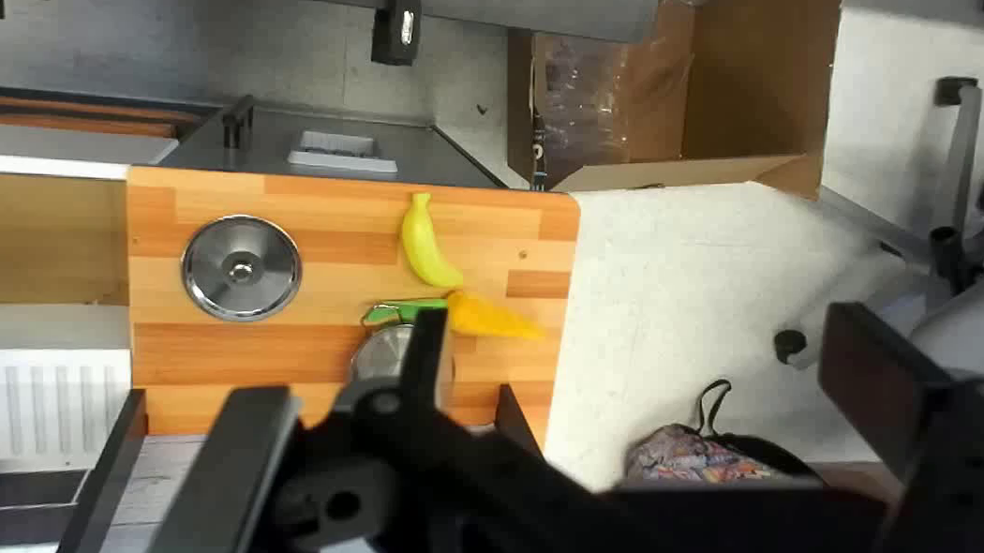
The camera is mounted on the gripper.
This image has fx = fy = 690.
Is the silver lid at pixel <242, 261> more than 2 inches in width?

yes

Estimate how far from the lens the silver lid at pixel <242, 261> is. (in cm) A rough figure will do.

about 58 centimeters

